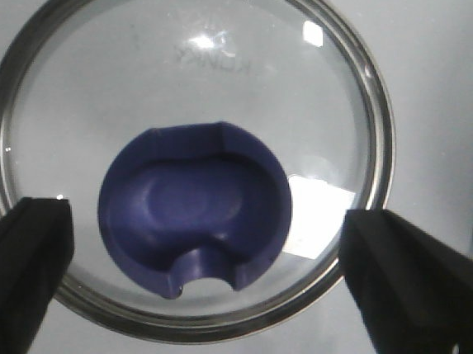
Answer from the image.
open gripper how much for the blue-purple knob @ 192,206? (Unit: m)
~0.060 m
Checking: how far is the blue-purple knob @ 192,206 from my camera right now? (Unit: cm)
~13.3 cm
